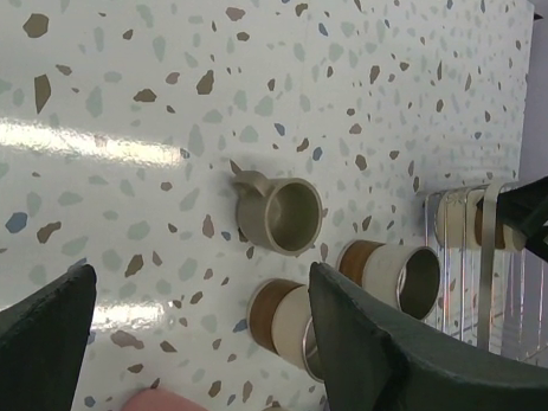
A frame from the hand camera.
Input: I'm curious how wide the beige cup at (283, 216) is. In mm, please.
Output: 76
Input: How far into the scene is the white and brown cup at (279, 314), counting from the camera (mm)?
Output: 400
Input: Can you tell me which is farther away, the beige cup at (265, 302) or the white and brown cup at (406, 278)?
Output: white and brown cup
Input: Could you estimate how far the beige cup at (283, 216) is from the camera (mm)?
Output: 436
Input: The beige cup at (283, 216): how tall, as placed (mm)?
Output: 53
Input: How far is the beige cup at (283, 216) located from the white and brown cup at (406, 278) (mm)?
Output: 176
